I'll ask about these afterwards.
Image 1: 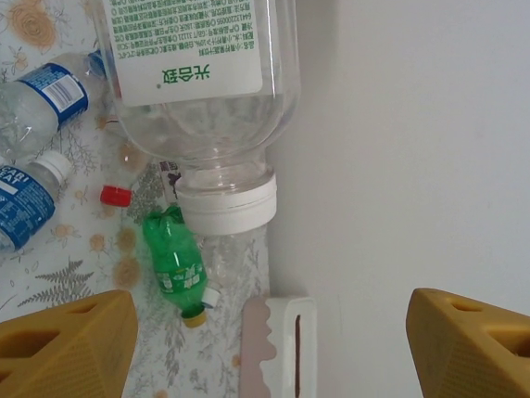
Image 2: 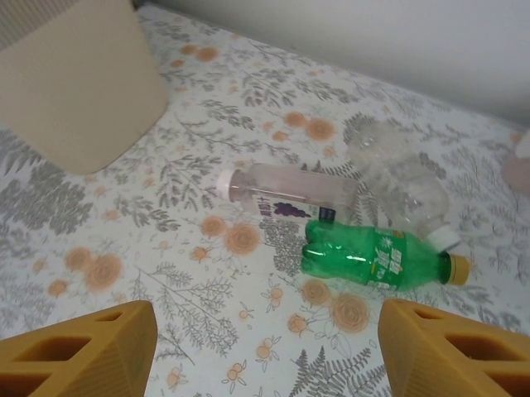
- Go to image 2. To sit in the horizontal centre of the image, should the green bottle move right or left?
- left
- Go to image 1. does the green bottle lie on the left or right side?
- left
